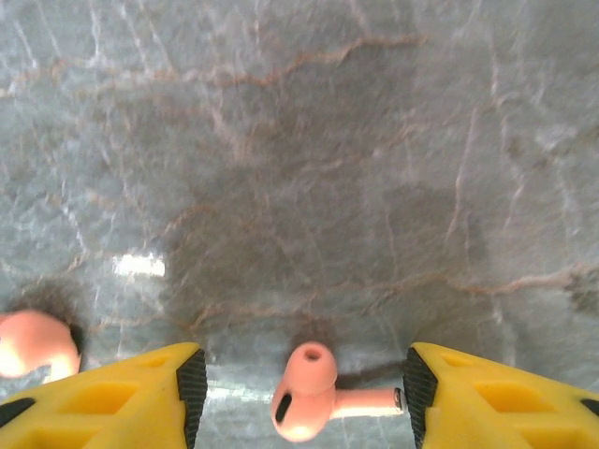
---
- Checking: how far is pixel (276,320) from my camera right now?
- approx. 9.1 cm
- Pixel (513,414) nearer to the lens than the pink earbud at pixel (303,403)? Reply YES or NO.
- YES
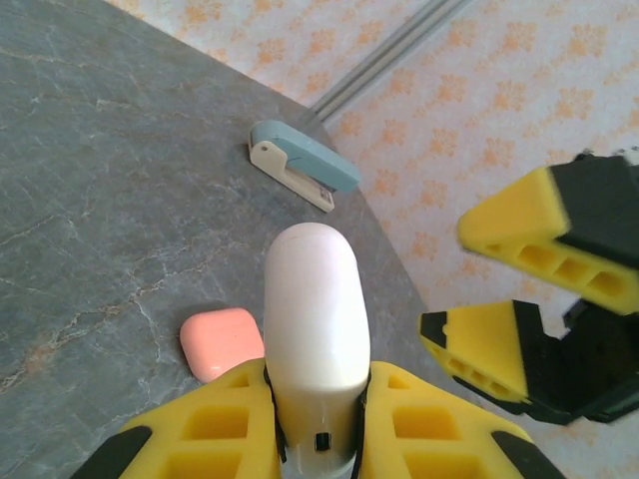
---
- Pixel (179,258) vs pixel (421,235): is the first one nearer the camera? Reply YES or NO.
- YES
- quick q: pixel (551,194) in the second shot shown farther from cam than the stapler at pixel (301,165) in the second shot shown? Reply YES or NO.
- NO
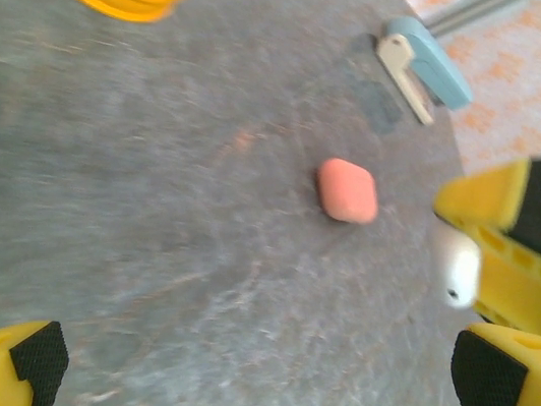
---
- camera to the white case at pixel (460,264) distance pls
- approx. 17.9 cm
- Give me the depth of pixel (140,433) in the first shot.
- approx. 6.0 cm
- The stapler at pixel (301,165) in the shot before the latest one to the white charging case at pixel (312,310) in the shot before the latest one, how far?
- approx. 40.4 cm
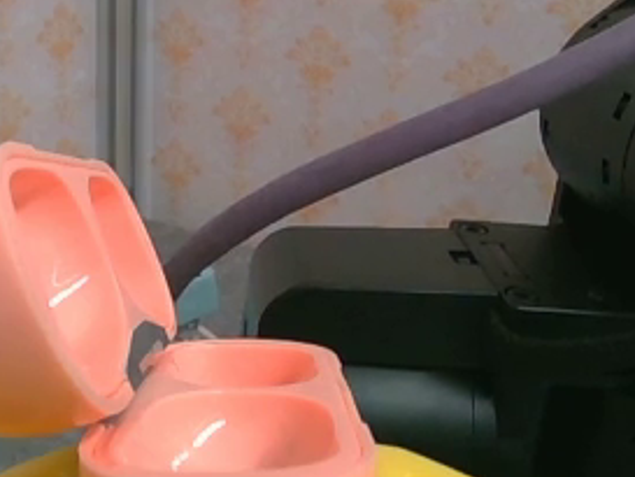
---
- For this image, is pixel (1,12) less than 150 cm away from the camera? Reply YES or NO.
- YES
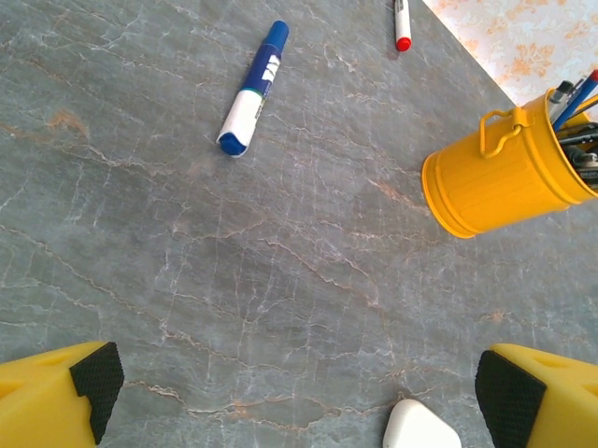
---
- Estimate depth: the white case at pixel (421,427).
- approx. 24.0 cm
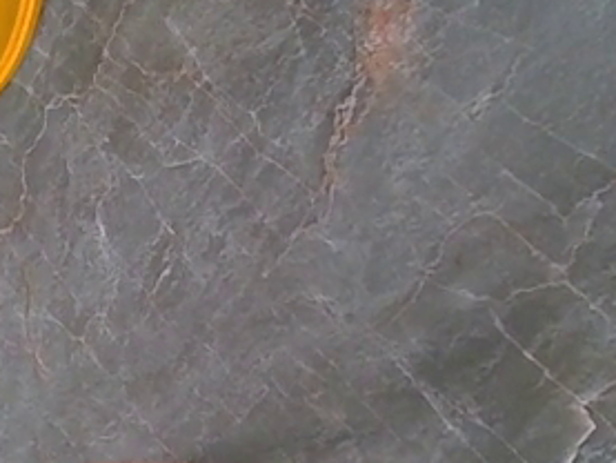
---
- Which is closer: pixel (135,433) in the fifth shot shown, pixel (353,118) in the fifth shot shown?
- pixel (135,433) in the fifth shot shown
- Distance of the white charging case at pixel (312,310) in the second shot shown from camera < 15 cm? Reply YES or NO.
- YES
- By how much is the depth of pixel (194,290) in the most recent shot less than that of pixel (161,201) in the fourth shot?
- 70.5 cm
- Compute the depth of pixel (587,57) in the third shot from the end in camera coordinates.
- approx. 16.1 cm
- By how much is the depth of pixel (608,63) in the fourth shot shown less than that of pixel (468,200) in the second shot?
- 51.1 cm
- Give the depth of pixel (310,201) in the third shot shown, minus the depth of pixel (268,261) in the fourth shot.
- 6.9 cm
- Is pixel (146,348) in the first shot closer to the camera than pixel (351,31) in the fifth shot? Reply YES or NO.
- YES
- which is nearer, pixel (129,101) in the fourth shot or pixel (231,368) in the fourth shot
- pixel (231,368) in the fourth shot
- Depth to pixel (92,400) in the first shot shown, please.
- approx. 7.0 cm
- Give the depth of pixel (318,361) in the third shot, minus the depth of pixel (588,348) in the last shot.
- 9.8 cm
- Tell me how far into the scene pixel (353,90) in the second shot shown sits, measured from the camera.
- approx. 75.6 cm
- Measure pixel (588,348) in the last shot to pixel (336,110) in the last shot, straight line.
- approx. 6.1 cm
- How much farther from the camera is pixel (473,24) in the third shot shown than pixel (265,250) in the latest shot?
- 57.1 cm
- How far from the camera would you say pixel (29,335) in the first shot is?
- approx. 8.7 cm
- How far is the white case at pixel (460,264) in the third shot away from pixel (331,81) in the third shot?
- approx. 21.9 cm
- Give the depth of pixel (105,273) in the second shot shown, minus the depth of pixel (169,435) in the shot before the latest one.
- 5.5 cm
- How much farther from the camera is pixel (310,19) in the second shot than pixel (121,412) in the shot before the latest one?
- 42.0 cm
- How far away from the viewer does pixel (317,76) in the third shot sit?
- approx. 33.3 cm
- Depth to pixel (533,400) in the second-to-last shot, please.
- approx. 7.2 cm
